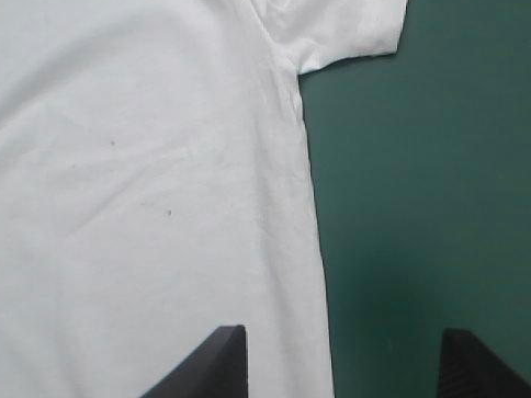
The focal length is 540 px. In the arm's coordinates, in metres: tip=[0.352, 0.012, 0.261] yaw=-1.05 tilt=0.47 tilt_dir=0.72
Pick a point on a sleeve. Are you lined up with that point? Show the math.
Sleeve: pixel (322, 24)
Spot straight below the gripper: (369, 314)
Offset right in the picture ≈ -0.030 m
Offset up in the picture ≈ 0.166 m
Picture right, in the arm's axes = (cos(yaw), sin(yaw)) = (cos(-1.05), sin(-1.05)) = (0.498, -0.867)
Picture up, in the arm's axes = (-sin(yaw), cos(yaw)) = (0.867, 0.498)
Move = offset right × picture right + offset up × picture up = -0.030 × (0.498, -0.867) + 0.166 × (0.867, 0.498) = (0.129, 0.109) m
Target = tip + move = (0.352, 0.012) + (0.129, 0.109) = (0.481, 0.121) m
Length of the move = √(0.129² + 0.109²) = 0.169 m
Lined up (within 0.02 m)? 0.169 ≥ 0.02, so no
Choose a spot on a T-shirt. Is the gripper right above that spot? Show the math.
T-shirt: pixel (151, 215)
Spot straight below the gripper: (369, 314)
Offset right in the picture ≈ -0.125 m
Offset up in the picture ≈ 0.053 m
Picture right, in the arm's axes = (cos(yaw), sin(yaw)) = (cos(-1.05), sin(-1.05)) = (0.498, -0.867)
Picture up, in the arm's axes = (-sin(yaw), cos(yaw)) = (0.867, 0.498)
Move = offset right × picture right + offset up × picture up = -0.125 × (0.498, -0.867) + 0.053 × (0.867, 0.498) = (-0.016, 0.135) m
Target = tip + move = (0.352, 0.012) + (-0.016, 0.135) = (0.336, 0.147) m
Length of the move = √((-0.016)² + 0.135²) = 0.136 m
Lined up (within 0.02 m)? 0.136 ≥ 0.02, so no
